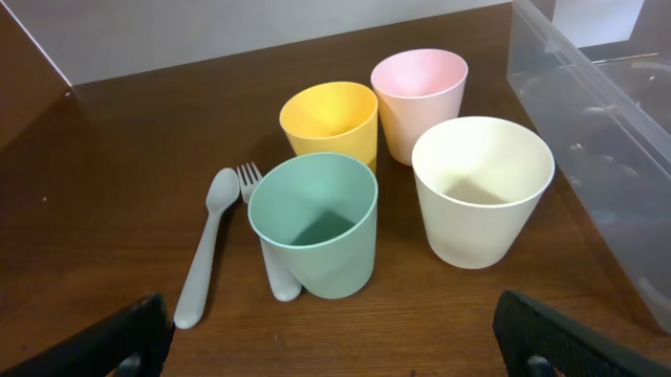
Operator: what is distance of the cups at pixel (x=314, y=226) to the camera
[A] 264 mm
[B] 162 mm
[C] 99 mm
Robot: [A]
Operator: I'd like to know which is nearer the camera: the spot at pixel (x=528, y=316) or the spot at pixel (x=194, y=36).
[A] the spot at pixel (x=194, y=36)
[B] the spot at pixel (x=528, y=316)
Robot: [B]
Operator: In terms of distance to the camera, which is greater: the spot at pixel (x=210, y=160) or the spot at pixel (x=633, y=105)?
[A] the spot at pixel (x=210, y=160)
[B] the spot at pixel (x=633, y=105)
Robot: [A]
Operator: Which is nearer to us in this shot, the spot at pixel (x=603, y=296) or the spot at pixel (x=25, y=82)?
[A] the spot at pixel (x=603, y=296)
[B] the spot at pixel (x=25, y=82)
Robot: [A]
Operator: Report the depth value at the spot at pixel (x=557, y=282).
[A] 222 mm
[B] 825 mm
[C] 1591 mm
[D] 428 mm
Robot: [A]
